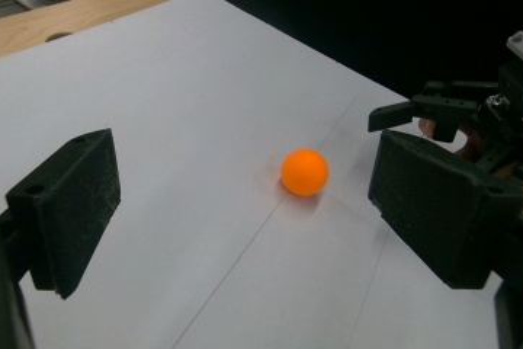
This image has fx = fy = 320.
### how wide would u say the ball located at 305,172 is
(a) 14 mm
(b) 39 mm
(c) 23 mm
b

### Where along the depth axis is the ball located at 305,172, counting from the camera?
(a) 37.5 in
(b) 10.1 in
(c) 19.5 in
b

